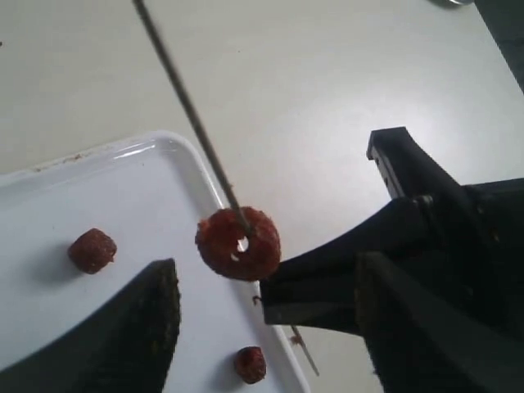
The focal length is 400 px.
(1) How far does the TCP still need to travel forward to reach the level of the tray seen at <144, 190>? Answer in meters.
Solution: ~0.185 m
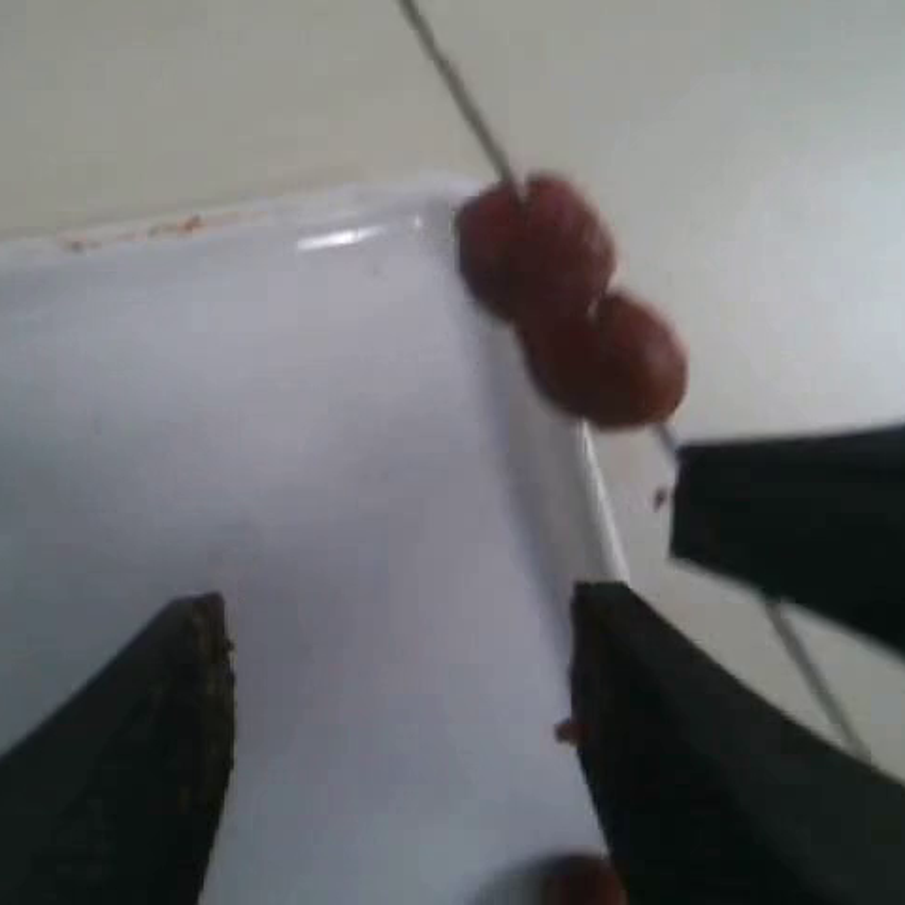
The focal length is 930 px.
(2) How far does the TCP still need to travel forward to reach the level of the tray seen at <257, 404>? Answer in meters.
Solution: ~0.107 m
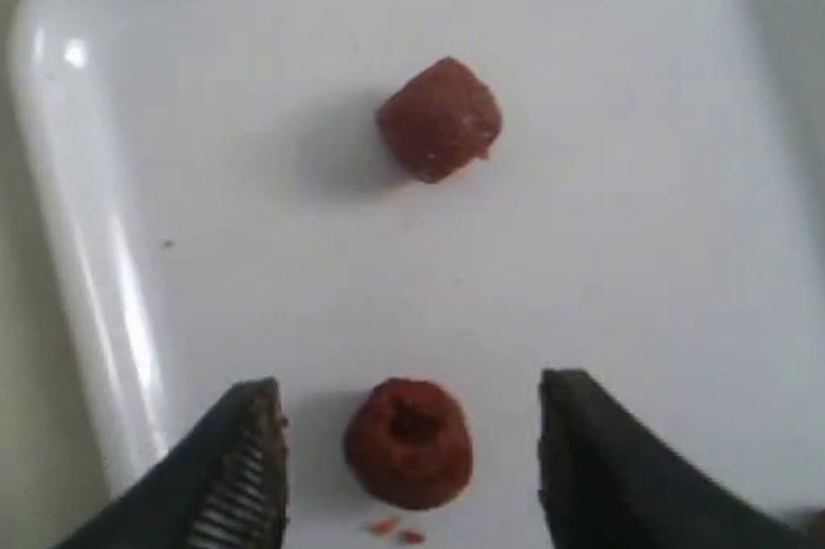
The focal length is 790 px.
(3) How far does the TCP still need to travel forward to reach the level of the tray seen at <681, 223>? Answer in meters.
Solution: ~0.082 m
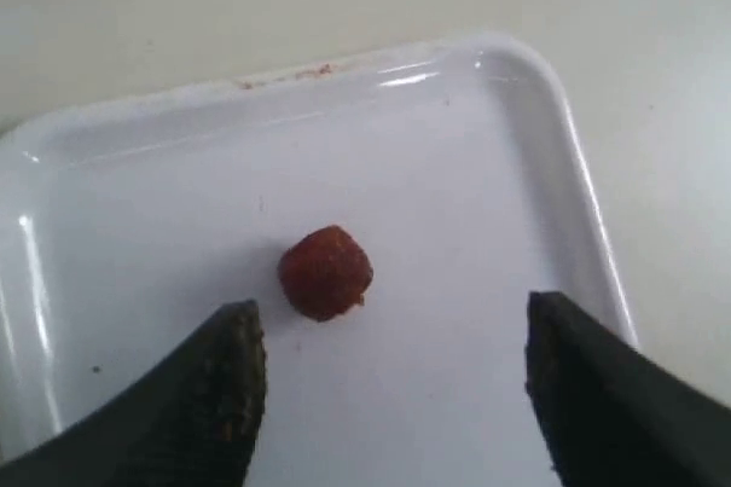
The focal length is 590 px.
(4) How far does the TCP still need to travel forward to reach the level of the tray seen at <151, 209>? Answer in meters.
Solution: ~0.067 m
